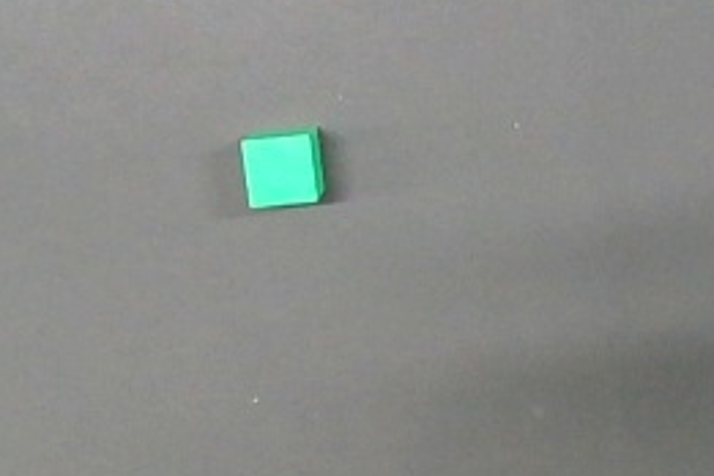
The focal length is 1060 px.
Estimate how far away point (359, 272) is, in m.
0.583
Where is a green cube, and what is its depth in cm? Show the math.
Pixel: (285, 162)
Endpoints: (245, 172), (322, 165)
Size in the image = sqrt((322 - 245)^2 + (172 - 165)^2) = 77 px
Real size: about 4.1 cm
Distance from the camera = focal length * real size / size in the image = 1060 * 4.1 / 77 = 56.4 cm
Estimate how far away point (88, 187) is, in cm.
58.3
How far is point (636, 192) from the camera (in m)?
0.568
